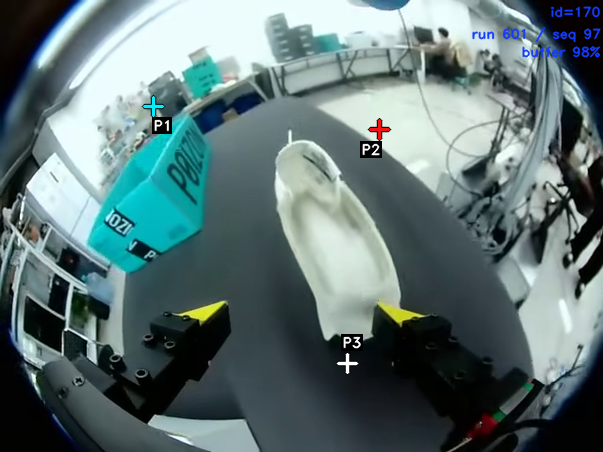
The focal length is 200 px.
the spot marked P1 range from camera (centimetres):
181
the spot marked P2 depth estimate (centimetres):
169
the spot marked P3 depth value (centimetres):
18
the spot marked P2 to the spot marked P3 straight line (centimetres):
204
